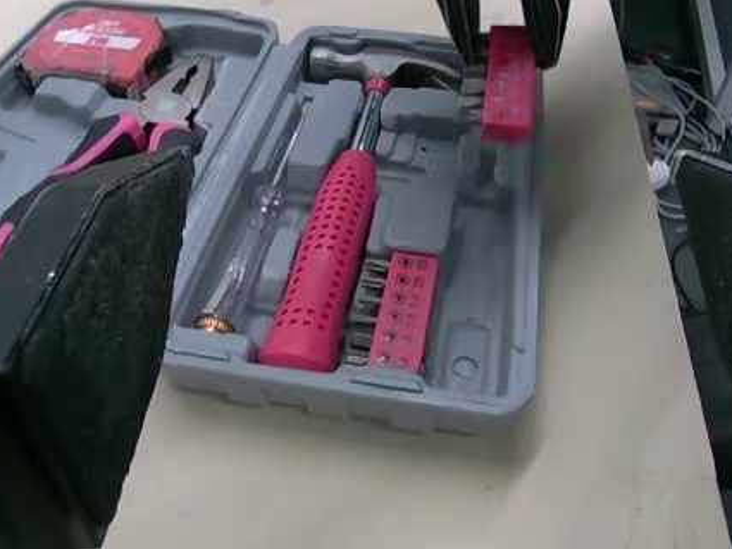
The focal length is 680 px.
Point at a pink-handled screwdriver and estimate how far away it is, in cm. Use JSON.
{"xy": [303, 339], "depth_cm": 21.1}
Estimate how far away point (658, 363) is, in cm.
23.2
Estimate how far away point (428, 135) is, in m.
0.295
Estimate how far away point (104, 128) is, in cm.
28.0
